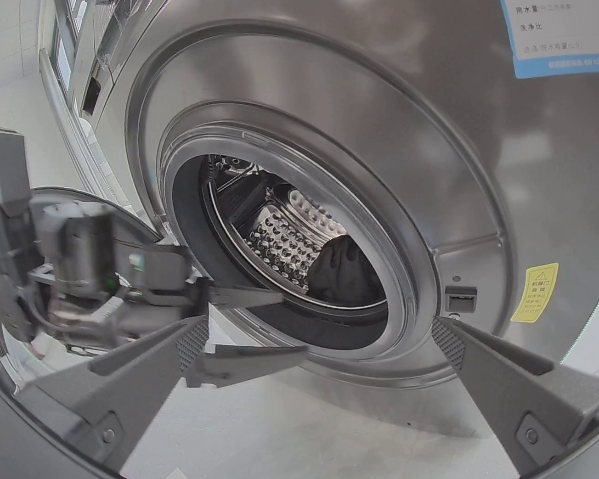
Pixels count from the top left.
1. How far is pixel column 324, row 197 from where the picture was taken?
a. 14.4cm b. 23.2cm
a. 14.4cm
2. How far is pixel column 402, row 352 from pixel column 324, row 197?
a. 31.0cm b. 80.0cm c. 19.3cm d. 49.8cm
c. 19.3cm
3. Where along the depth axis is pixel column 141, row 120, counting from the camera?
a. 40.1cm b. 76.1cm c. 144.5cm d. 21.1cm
d. 21.1cm
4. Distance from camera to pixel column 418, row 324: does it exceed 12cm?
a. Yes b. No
a. Yes
